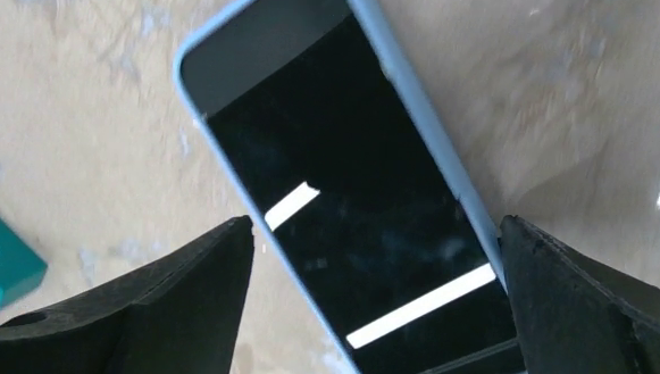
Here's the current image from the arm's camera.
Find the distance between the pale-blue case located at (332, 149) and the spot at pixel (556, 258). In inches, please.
3.0 inches.
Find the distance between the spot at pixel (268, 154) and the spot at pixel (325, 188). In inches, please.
0.9 inches.
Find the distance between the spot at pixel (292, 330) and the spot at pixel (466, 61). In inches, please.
5.4 inches.
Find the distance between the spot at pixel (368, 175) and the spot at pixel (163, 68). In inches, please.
3.6 inches.
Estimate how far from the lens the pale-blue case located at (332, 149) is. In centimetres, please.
15.6 centimetres.
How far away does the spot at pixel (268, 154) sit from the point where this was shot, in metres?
0.167 metres.
